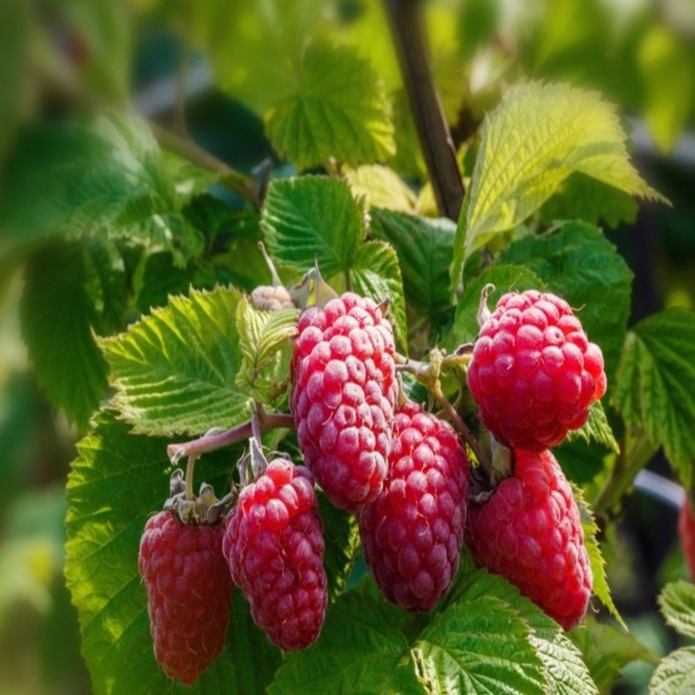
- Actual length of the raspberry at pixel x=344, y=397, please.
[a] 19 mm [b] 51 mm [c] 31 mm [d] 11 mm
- [c] 31 mm
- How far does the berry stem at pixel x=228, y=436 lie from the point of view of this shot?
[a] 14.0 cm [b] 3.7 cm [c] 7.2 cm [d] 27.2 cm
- [d] 27.2 cm
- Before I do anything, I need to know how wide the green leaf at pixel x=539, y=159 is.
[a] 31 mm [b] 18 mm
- [a] 31 mm
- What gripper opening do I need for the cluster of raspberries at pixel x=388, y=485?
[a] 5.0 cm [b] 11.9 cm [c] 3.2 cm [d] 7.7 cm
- [d] 7.7 cm
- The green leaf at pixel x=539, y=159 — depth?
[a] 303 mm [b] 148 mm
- [a] 303 mm
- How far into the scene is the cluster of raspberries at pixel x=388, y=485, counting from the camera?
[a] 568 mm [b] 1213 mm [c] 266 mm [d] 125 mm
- [c] 266 mm
